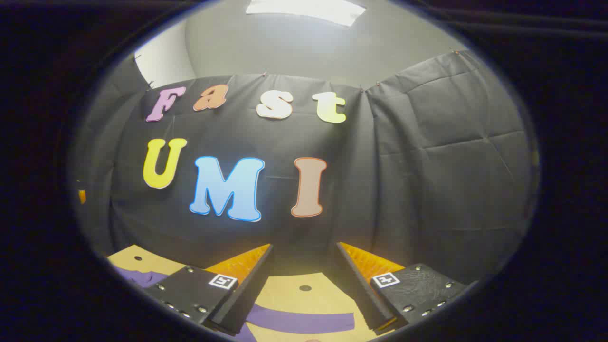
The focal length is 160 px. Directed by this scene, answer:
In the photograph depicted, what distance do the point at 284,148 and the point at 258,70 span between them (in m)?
0.707

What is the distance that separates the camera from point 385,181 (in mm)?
700

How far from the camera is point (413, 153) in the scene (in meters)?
0.580

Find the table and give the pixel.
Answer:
[308,297]

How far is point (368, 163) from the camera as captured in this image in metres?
0.768

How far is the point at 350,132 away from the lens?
2.773 feet

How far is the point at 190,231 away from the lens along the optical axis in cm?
54.9

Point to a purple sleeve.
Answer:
[299,320]

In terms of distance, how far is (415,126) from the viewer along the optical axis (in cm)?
57.0

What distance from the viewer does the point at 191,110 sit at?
61.9cm

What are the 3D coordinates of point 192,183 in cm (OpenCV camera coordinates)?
(-54.3, 4.5, 59.7)

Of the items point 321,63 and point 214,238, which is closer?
point 214,238

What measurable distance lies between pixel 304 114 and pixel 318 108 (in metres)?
0.109

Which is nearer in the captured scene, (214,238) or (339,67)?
(214,238)

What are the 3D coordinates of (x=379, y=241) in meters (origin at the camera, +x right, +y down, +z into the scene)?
(0.376, 0.379, 0.634)

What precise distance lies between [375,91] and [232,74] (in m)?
0.996

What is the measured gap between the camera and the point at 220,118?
0.665m

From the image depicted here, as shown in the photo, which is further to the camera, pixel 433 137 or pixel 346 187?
pixel 346 187

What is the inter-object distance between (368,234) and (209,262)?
0.846 metres
